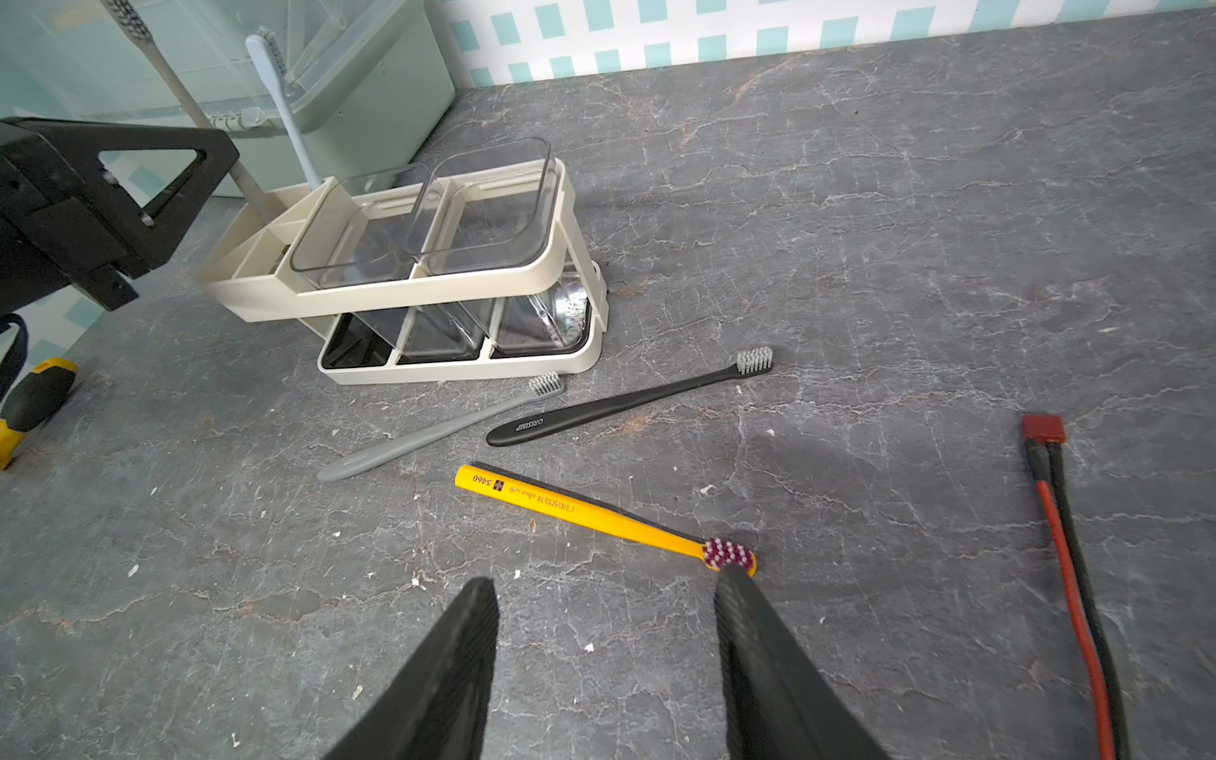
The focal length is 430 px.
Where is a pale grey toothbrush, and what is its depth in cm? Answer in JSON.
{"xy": [546, 386], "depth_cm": 28.3}
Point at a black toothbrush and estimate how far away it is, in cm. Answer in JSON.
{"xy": [753, 362], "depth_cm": 25.3}
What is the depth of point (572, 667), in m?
0.210
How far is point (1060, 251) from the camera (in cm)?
24.9
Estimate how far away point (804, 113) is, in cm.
36.5
